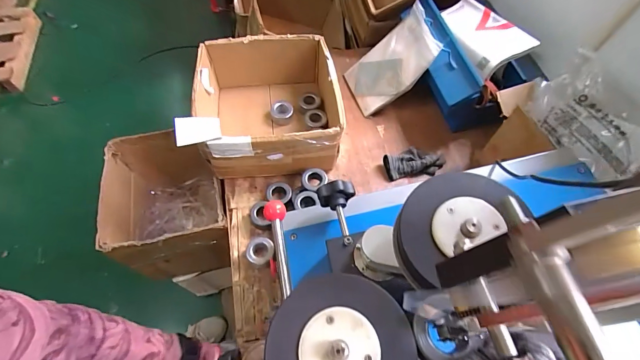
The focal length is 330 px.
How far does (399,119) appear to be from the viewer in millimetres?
959

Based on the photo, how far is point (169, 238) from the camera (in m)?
0.76

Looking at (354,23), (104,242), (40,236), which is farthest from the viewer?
(40,236)

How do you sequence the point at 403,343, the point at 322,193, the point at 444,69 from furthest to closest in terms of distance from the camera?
the point at 444,69
the point at 322,193
the point at 403,343

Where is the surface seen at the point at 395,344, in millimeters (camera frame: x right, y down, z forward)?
(65, 144, 284)

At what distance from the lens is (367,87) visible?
0.96m

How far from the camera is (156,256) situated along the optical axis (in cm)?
83.2

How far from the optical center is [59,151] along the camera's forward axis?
174.5cm

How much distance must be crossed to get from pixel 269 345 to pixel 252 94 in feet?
2.57

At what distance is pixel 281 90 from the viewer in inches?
37.81

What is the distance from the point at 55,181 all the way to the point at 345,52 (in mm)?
1677

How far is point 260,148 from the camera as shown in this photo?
2.354ft

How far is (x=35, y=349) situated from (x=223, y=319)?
1.00 metres

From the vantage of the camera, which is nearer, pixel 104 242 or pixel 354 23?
pixel 104 242

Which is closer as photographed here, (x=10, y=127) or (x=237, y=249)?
(x=237, y=249)

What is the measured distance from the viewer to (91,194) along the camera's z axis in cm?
175.7

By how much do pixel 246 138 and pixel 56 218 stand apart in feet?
5.26

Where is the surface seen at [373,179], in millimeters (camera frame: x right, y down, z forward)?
(146, -2, 886)

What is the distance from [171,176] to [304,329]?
0.91 metres

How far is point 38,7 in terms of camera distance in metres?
1.97

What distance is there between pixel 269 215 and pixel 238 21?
4.263 ft

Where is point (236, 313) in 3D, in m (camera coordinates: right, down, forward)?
(-0.173, 0.278, 0.676)

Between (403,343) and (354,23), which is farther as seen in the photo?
(354,23)
